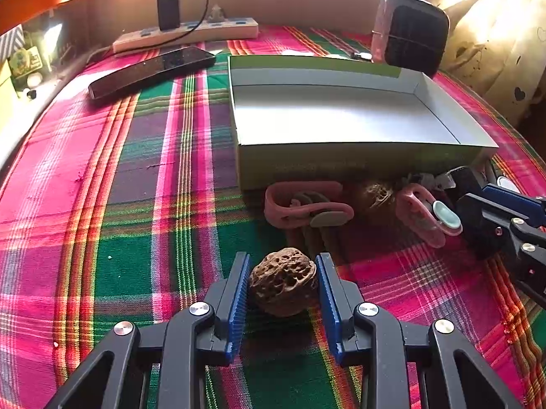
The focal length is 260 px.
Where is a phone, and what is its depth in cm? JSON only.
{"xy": [182, 62], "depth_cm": 26.2}
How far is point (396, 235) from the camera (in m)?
0.148
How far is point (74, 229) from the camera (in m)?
0.124
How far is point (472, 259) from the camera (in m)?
0.139
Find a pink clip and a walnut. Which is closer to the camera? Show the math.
Pink clip: pixel (318, 214), depth ≈ 13.4 cm
Walnut: pixel (283, 281), depth ≈ 10.1 cm
Compare the depths: 10.1 < 13.4
Closer: walnut
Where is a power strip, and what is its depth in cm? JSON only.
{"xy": [230, 28], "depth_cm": 35.2}
